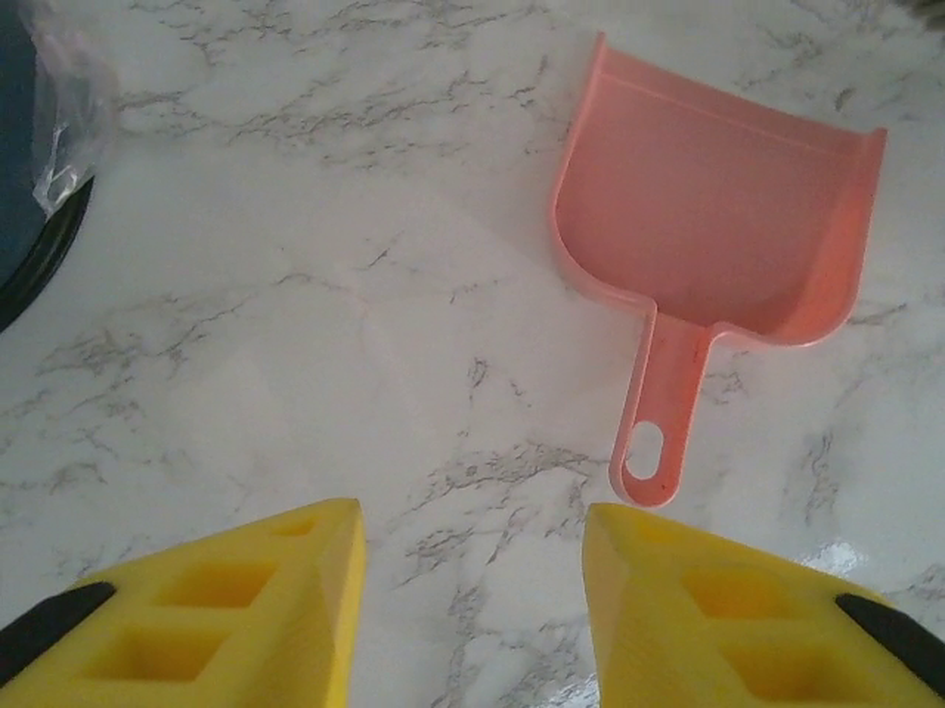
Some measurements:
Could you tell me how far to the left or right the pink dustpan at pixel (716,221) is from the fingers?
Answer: 11.2cm right or so.
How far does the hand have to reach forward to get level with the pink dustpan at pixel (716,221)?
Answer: 20.2cm from the fingertips.
